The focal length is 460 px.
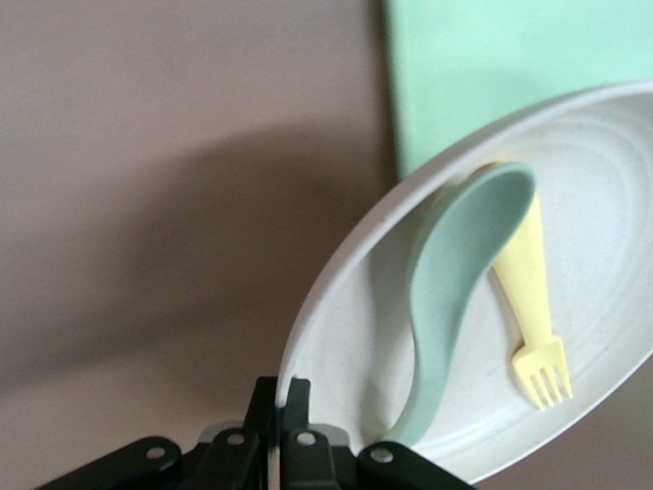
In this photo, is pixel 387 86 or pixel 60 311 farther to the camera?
pixel 387 86

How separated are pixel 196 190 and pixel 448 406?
157 millimetres

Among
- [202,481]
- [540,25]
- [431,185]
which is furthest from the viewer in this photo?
[540,25]

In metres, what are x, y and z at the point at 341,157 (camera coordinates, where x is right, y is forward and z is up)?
(0.008, 0.245, 0.046)

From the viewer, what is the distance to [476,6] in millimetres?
242

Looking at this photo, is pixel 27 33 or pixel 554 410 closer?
pixel 27 33

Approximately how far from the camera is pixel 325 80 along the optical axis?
0.228 metres

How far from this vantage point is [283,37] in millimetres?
214

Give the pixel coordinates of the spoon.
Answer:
(448, 305)

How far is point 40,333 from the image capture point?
0.218 m

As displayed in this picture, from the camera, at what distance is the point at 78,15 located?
0.182 metres

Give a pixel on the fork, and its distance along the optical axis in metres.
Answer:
[534, 314], 0.196 metres

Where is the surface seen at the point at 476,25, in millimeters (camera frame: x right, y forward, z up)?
(79, 245, 117)

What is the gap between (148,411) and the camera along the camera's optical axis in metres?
0.253

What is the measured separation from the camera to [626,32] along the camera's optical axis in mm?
279

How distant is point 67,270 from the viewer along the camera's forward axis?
213 mm

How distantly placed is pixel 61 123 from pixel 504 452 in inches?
10.06

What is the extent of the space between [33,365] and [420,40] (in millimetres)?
256

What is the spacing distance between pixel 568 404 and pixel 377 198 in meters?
0.142
